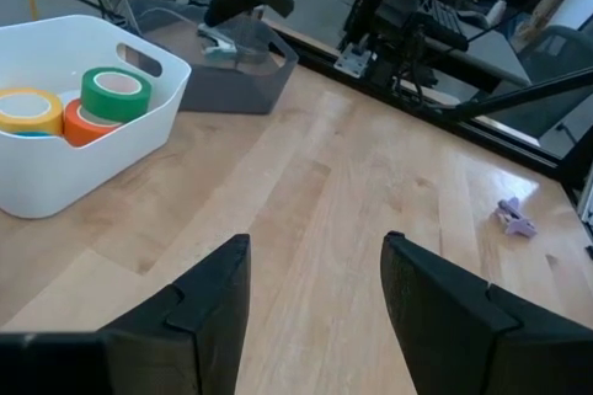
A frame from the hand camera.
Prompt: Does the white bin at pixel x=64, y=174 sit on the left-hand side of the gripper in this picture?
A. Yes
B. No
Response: A. Yes

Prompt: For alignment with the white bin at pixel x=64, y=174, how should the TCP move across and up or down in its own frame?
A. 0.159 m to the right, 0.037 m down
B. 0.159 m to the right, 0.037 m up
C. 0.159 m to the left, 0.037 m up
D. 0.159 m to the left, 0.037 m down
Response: D. 0.159 m to the left, 0.037 m down

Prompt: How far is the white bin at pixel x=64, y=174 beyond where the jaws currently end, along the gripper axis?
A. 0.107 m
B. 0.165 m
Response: B. 0.165 m

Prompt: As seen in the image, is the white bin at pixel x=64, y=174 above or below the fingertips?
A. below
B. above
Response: B. above

